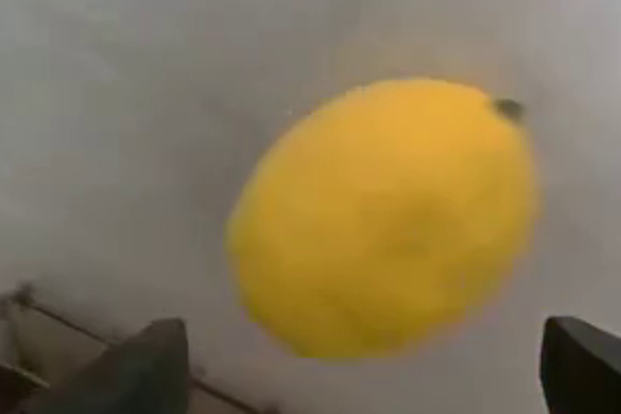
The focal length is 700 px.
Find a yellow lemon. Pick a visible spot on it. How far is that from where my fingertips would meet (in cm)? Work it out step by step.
Where the fingertips would meet: at (367, 352), depth: about 10.9 cm
Yellow lemon: at (386, 209), depth: about 13.4 cm
Forward = object depth - fingertip depth = 13.4 - 10.9 = 2.5 cm
Right of the fingertips: about 0.6 cm
Down from the fingertips: about -2.3 cm
Total distance = sqrt(forward^2 + right^2 + down^2) = sqrt(2.5^2 + 0.6^2 + (-2.3)^2) = 3.4 cm
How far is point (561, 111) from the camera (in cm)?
16.8
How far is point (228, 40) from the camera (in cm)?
16.8
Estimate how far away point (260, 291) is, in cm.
14.6
